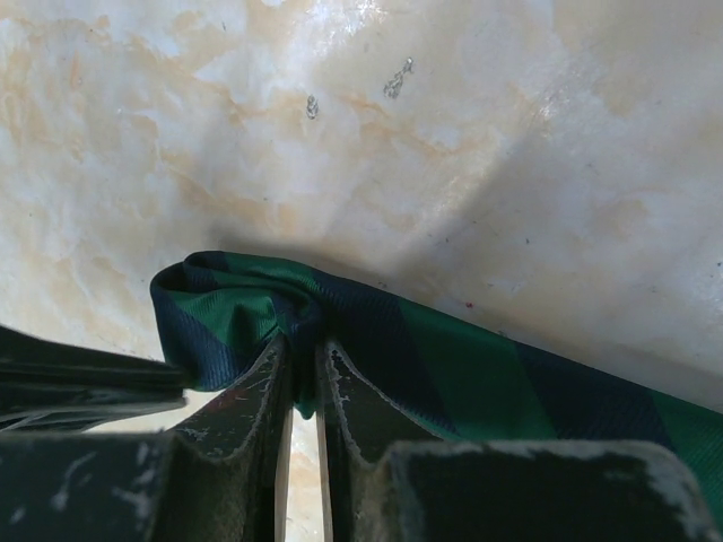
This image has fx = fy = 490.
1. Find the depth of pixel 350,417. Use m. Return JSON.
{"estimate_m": 0.08}
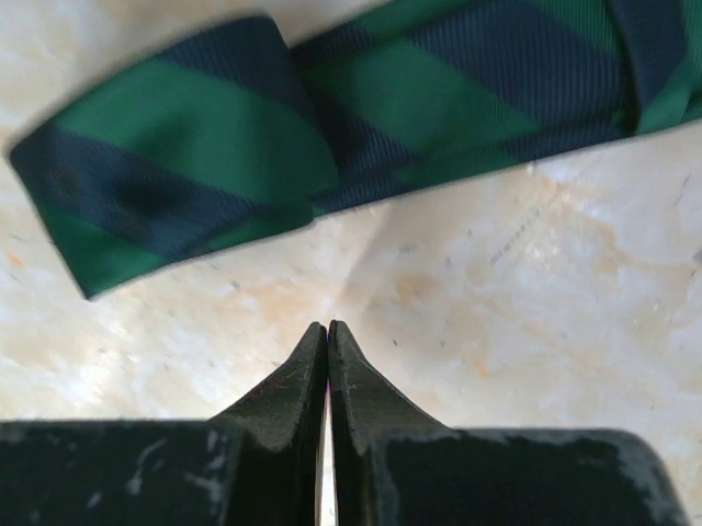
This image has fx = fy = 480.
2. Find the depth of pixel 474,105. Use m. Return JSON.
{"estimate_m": 0.12}
